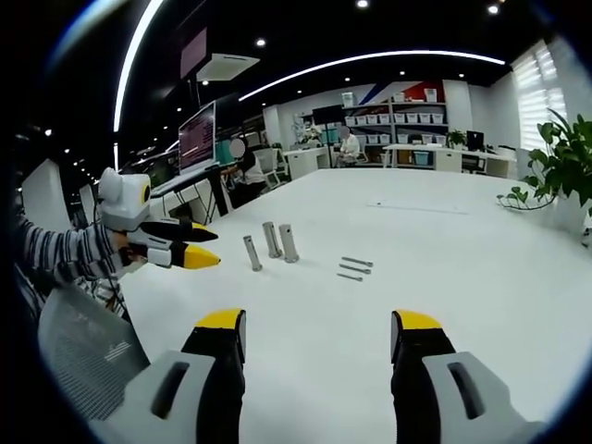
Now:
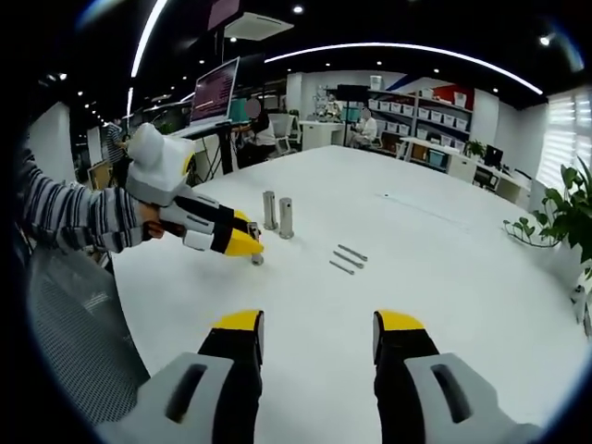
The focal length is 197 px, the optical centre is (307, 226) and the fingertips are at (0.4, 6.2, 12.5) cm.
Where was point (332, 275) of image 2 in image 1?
[341, 286]
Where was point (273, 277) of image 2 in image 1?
[281, 297]
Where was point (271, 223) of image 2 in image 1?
[275, 251]
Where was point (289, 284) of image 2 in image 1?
[301, 301]
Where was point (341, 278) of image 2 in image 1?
[350, 287]
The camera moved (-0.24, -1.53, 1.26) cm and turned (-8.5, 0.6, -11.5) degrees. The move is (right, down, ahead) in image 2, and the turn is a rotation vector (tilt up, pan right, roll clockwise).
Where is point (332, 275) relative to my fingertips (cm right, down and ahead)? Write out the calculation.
Match in image 1: (341, 286)
Lens distortion: too large to triangulate
Depth ≈ 25.5 cm
Right of the camera ≈ 3.3 cm
Down from the camera ≈ 6.5 cm
Offset = (right, down, depth) - fingertips = (3.3, 6.5, 25.5) - (0.4, 6.2, 12.5) = (2.9, 0.3, 13.0) cm
Between the fingers? no
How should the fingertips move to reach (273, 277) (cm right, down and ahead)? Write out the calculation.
Match in image 1: (281, 297)
Lens distortion: too large to triangulate
Depth ≈ 24.9 cm
Right of the camera ≈ -4.5 cm
Down from the camera ≈ 6.7 cm
Offset = (right, down, depth) - fingertips = (-4.5, 6.7, 24.9) - (0.4, 6.2, 12.5) = (-4.9, 0.5, 12.4) cm
Between the fingers? no
